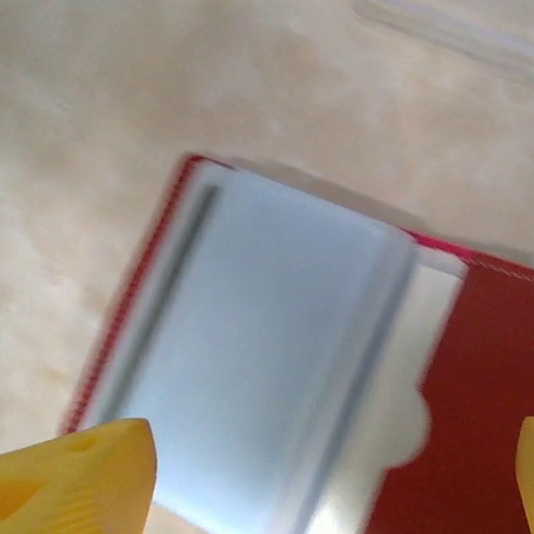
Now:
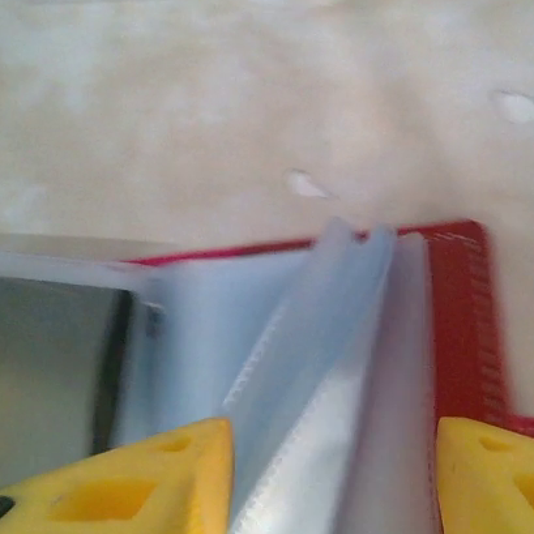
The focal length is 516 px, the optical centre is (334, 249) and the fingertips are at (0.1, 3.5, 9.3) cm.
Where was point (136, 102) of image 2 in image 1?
[423, 140]
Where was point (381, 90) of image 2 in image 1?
out of view
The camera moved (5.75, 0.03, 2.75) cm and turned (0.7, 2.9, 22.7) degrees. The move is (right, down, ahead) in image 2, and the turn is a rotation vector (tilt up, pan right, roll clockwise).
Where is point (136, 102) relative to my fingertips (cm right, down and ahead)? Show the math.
In image 1: (423, 140)
Lens distortion: small
With the camera's turn undone = (423, 140) rotated by (-0.7, -2.9, -22.7) degrees = (350, 126)
Disparity in x = 350 − 136 = 214 px
Pixels from centre = 350 − 334 = 16 px
Depth = (focal length × move right − pixels from centre × move ahead) ÷ disparity = (516 × 5.75 − 16 × 2.75) ÷ 214 = (2967 − 44) ÷ 214 = 2923 ÷ 214 = 13.7 cm
Right of the camera = (x − centre x) × depth ÷ focal length = (136 − 334) × 13.7 ÷ 516 = -5.3 cm
Down from the camera = (y − centre y) × depth ÷ focal length = (102 − 249) × 13.7 ÷ 516 = -3.9 cm
Offset = (right, down, depth) − fingertips = (-5.3, -3.9, 13.7) − (0.1, 3.5, 9.3) = (-5.4, -7.4, 4.4) cm
Would the fingertips close on that exact spot? no
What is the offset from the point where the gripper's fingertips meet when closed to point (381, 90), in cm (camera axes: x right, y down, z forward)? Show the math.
In image 1: out of view, so can't triangulate
Estimated depth ≈ 12.1 cm
Right of the camera = (x − centre x) × depth ÷ focal length = (381 − 334) × 12.1 ÷ 516 = 1.1 cm
Down from the camera = (y − centre y) × depth ÷ focal length = (90 − 249) × 12.1 ÷ 516 = -3.7 cm
Offset = (right, down, depth) − fingertips = (1.1, -3.7, 12.1) − (0.1, 3.5, 9.3) = (1.0, -7.2, 2.8) cm
Would the fingertips close on that exact spot? no
